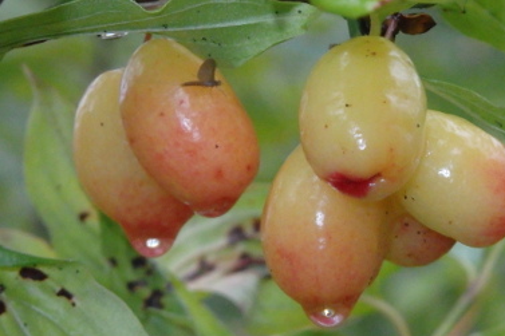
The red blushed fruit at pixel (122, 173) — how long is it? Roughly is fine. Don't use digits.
Eighteen millimetres
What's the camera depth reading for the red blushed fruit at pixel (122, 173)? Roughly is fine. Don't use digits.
One hundred fifty-eight millimetres
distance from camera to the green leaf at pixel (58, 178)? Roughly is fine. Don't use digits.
One hundred ninety-seven millimetres
